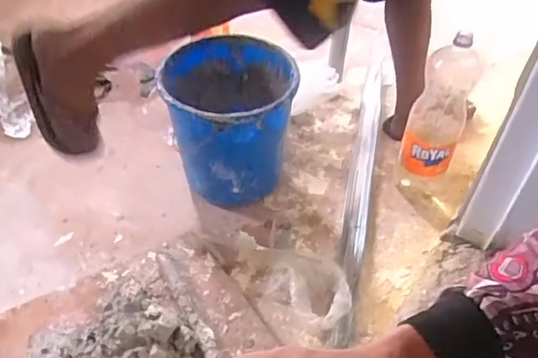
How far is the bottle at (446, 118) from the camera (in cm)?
98.8
